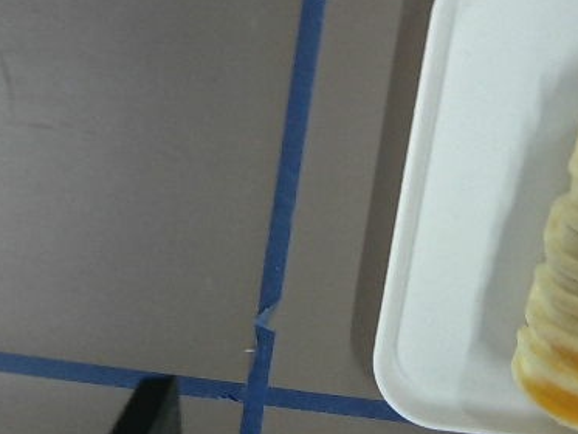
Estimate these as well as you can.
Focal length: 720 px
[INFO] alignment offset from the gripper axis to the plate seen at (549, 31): right by 7.5 centimeters and up by 8.6 centimeters
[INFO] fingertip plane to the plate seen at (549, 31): 14.9 centimeters
